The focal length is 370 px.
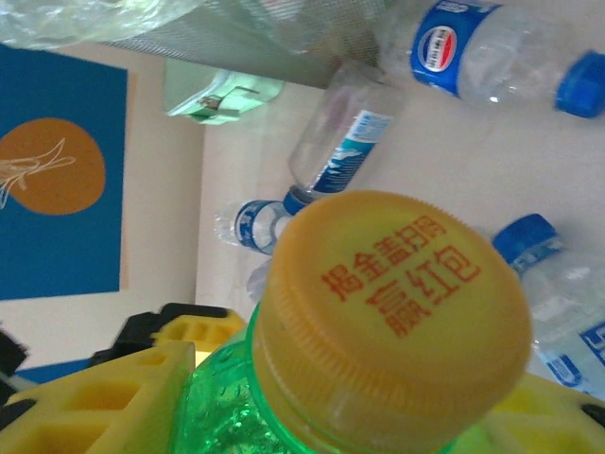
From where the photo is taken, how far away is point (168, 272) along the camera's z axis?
750 mm

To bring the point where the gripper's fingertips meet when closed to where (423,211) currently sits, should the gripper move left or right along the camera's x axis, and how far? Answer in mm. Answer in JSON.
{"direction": "right", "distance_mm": 19}

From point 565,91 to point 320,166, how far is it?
190 mm

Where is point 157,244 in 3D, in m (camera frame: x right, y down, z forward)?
(-0.282, 0.034, 0.730)

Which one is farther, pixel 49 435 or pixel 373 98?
pixel 373 98

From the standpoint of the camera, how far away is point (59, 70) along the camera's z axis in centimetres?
60.4

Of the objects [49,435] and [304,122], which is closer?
[49,435]

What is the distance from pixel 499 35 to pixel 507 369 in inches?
8.59

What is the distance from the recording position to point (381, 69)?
29.0 cm

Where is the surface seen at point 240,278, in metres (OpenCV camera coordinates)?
(-0.092, 0.079, 0.573)

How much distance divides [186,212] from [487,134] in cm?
61.1

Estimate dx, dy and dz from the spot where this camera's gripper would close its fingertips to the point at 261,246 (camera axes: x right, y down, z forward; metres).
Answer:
(-0.045, -0.012, 0.323)

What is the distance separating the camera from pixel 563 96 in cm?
19.3

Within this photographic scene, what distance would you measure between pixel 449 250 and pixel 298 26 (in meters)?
0.262

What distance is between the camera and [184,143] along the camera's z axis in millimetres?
733

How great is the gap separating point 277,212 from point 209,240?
308 millimetres

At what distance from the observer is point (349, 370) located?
45mm

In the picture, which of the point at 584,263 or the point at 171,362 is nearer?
the point at 171,362

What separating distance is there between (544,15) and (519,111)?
0.056 meters

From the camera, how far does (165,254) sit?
29.17 inches

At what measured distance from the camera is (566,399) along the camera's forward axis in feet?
0.212

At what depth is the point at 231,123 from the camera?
609mm

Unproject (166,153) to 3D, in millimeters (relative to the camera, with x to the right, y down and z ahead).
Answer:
(-259, -142, 716)

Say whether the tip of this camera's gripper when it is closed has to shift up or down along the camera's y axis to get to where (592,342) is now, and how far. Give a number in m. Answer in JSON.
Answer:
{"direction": "down", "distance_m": 0.019}

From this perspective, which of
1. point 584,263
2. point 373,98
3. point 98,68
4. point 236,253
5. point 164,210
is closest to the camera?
point 584,263

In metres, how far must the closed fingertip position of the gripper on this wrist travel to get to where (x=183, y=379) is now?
0.030

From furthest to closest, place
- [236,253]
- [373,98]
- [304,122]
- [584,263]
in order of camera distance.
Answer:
[236,253] → [304,122] → [373,98] → [584,263]
